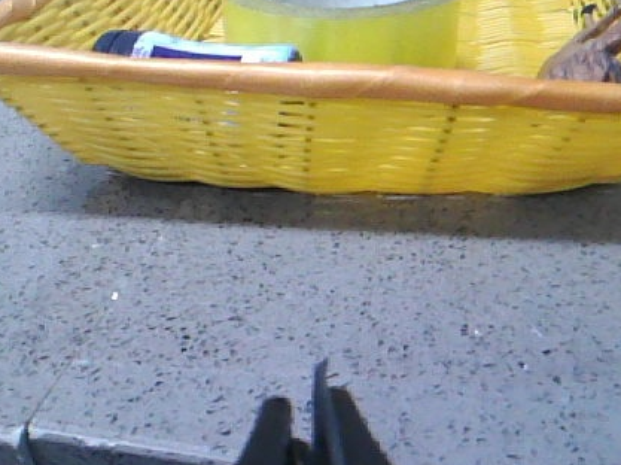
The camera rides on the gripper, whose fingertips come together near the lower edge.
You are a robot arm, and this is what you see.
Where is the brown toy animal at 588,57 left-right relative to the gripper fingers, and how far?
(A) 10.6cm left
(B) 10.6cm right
B
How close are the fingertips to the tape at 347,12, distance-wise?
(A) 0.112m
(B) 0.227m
B
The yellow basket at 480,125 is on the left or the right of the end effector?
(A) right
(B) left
A
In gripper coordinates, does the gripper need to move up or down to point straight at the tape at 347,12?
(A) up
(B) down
A
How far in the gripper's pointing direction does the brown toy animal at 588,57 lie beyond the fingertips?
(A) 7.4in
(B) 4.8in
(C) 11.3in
A
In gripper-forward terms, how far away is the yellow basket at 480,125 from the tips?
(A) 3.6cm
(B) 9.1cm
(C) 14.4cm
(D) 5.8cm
C
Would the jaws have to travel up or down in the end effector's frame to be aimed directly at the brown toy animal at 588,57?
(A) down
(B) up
B
